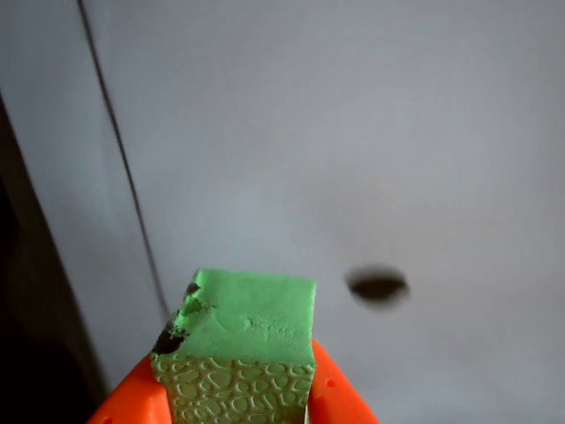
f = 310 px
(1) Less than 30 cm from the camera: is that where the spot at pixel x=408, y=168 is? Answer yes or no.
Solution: Yes
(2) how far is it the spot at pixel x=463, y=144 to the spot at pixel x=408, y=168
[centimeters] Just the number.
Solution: 2.1
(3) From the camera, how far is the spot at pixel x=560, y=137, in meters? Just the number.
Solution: 0.109
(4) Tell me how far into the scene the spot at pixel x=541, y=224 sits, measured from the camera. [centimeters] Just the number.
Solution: 12.2
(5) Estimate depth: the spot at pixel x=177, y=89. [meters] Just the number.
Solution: 0.116
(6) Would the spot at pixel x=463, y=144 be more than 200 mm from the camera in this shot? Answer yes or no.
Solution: No
